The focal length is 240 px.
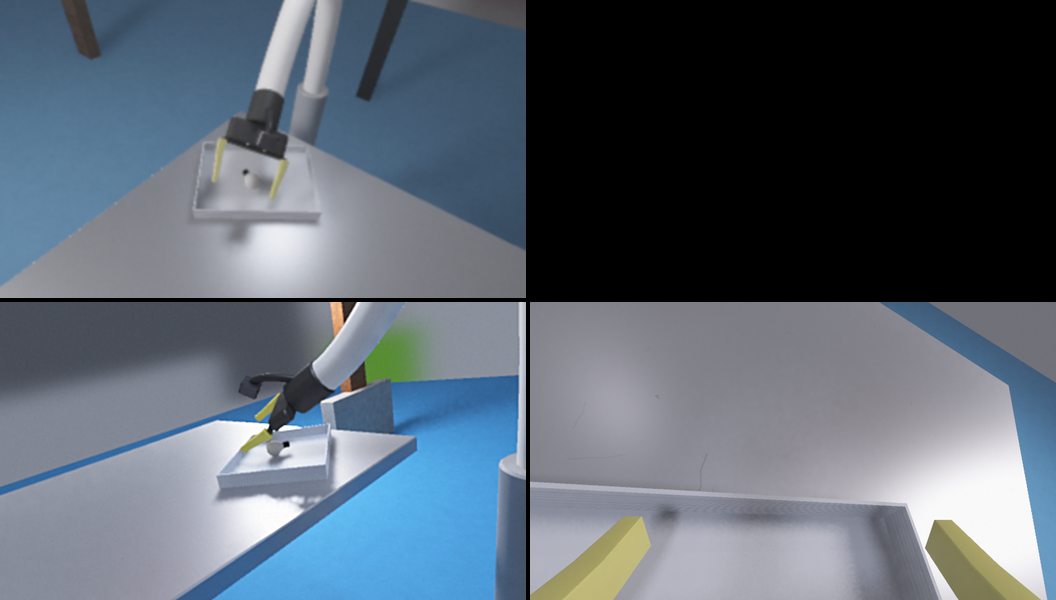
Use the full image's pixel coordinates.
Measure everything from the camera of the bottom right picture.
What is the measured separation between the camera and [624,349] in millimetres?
175

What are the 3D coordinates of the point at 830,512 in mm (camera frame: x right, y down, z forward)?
(23, 37, 143)

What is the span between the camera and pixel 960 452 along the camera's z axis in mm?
246

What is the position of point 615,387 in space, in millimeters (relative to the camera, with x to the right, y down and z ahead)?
(-116, -41, 154)

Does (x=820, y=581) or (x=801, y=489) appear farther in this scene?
(x=801, y=489)

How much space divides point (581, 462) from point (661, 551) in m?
0.07

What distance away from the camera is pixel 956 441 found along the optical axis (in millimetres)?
253

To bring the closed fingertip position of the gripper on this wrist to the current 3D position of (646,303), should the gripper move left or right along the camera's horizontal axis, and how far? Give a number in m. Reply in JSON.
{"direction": "left", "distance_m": 0.129}

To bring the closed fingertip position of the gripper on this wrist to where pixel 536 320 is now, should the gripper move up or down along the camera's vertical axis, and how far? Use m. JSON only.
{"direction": "up", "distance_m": 0.121}

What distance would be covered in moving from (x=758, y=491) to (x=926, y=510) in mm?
132

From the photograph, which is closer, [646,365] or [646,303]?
[646,365]

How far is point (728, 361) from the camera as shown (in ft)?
0.67

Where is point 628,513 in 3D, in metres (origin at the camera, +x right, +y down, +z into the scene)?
(-0.080, 0.030, 0.115)

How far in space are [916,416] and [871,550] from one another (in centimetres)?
16.9

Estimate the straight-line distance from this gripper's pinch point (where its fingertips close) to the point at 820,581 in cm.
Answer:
5.8

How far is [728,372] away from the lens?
0.650ft

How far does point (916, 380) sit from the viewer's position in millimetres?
303

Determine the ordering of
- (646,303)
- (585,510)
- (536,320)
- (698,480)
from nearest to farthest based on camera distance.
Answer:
(585,510) → (698,480) → (536,320) → (646,303)

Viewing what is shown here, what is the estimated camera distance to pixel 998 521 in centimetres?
20.5

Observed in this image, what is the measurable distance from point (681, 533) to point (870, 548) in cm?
11.0

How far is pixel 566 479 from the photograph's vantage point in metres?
0.12

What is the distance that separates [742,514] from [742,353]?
15.2 cm

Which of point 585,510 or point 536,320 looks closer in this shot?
point 585,510

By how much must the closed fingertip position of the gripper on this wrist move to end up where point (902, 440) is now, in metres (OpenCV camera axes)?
(0.105, -0.040, 0.137)

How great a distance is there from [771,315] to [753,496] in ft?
0.78

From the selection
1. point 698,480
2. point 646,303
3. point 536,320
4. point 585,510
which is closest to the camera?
point 585,510

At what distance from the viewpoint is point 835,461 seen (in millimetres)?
182
